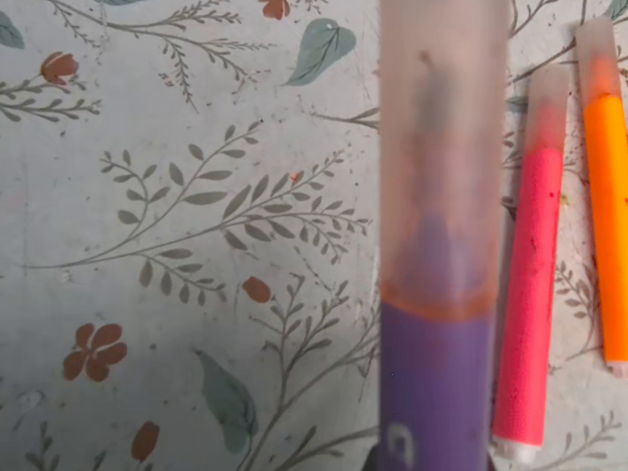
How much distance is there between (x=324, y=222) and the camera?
0.16 meters

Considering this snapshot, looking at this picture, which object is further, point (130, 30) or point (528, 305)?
point (130, 30)

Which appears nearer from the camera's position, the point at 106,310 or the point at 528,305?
the point at 528,305

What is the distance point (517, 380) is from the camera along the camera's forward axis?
0.428 ft

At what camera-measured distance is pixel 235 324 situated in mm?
154

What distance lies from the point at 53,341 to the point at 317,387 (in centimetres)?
7.9

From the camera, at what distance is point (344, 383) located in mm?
146

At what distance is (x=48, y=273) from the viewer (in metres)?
0.16

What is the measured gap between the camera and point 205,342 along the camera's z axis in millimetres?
153

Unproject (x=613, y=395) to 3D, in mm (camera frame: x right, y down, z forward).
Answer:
(103, 53, 137)

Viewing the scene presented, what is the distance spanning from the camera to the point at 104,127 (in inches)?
6.86

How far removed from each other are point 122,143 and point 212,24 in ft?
0.17

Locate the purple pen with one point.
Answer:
(438, 401)

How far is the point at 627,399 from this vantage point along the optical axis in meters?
0.14

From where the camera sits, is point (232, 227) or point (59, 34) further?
point (59, 34)

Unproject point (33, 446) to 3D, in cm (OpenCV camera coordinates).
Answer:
(-7.4, 5.4, 15.1)

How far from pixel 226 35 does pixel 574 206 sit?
0.483 ft

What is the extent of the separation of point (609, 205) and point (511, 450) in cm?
8.7
